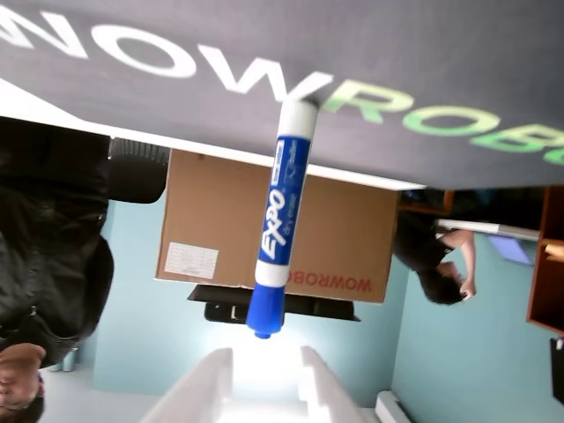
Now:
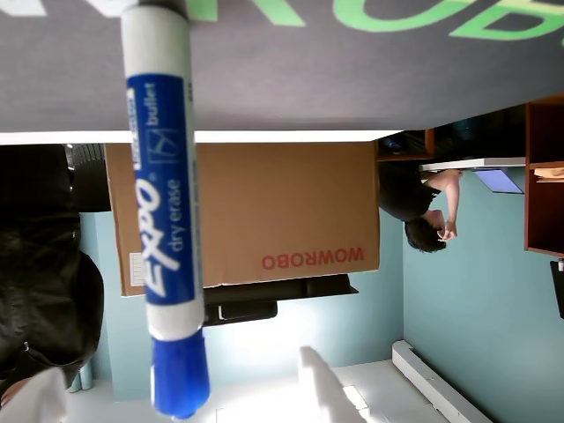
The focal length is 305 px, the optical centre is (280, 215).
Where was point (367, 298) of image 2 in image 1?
[364, 339]
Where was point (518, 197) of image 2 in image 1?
[527, 269]
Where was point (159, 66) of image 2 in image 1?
[302, 133]
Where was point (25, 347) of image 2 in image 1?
[31, 311]
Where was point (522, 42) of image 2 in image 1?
[515, 151]
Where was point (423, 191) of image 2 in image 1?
[437, 246]
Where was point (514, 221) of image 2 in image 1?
[519, 292]
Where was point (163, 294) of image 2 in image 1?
[273, 257]
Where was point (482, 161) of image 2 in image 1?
[496, 227]
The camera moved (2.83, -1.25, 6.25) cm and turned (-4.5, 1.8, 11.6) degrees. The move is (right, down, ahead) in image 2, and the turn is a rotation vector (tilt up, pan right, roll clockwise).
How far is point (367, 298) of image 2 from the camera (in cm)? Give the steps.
Match in image 1: (364, 339)
Lens distortion: small
Corrected for the turn = (364, 339) rotated by (4.5, -1.8, -11.6) degrees = (372, 294)
Parallax in x = 372 - 367 = 5 px, too small to triangulate
Depth ~ 300.7 cm
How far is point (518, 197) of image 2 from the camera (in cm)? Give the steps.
Match in image 1: (527, 269)
Lens distortion: small
Corrected for the turn = (527, 269) rotated by (4.5, -1.8, -11.6) degrees = (514, 196)
Parallax in x = 514 - 518 = -4 px, too small to triangulate
Depth ~ 178.5 cm
